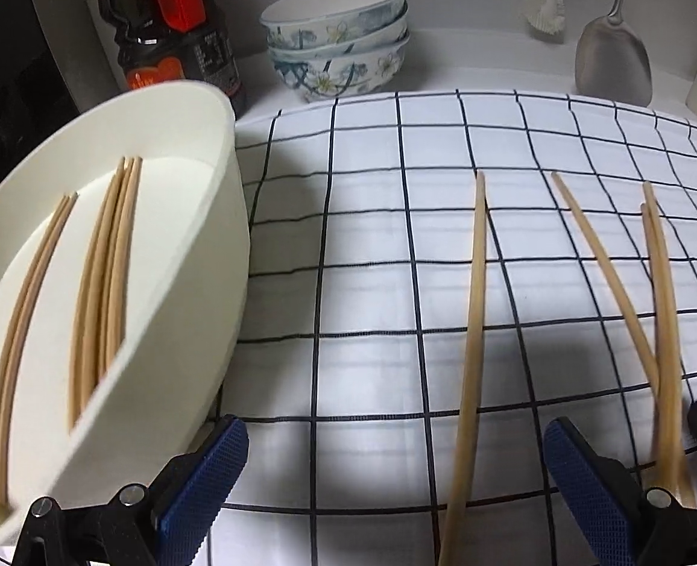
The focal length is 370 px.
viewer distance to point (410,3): 11.4in
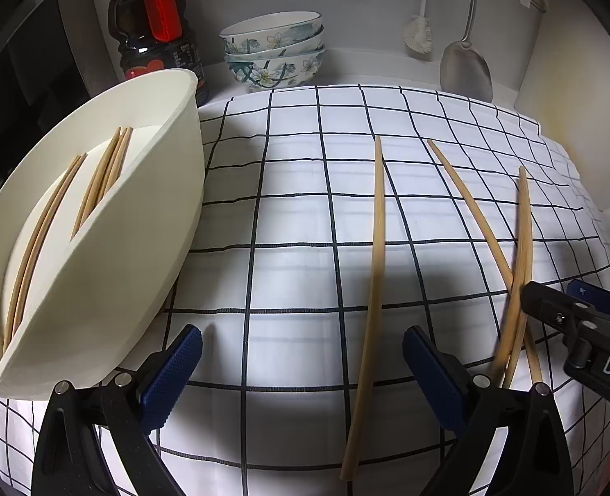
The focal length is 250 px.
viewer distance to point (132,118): 7.5in
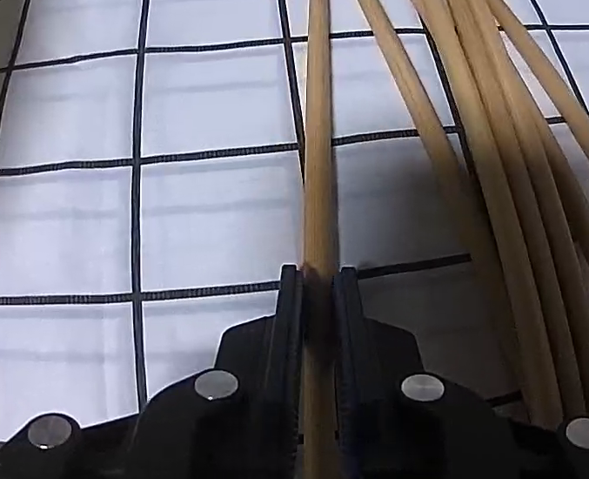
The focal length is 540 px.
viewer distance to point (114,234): 5.4in
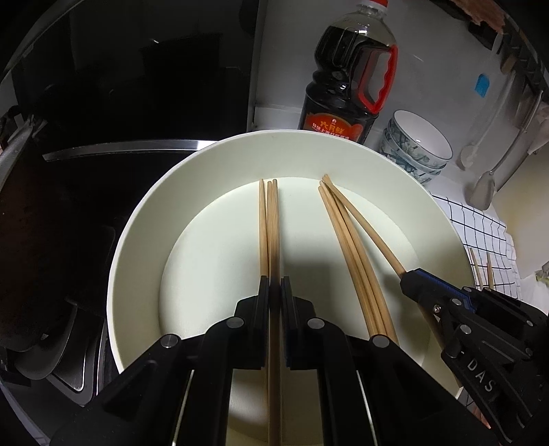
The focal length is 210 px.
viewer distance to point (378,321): 5.9in
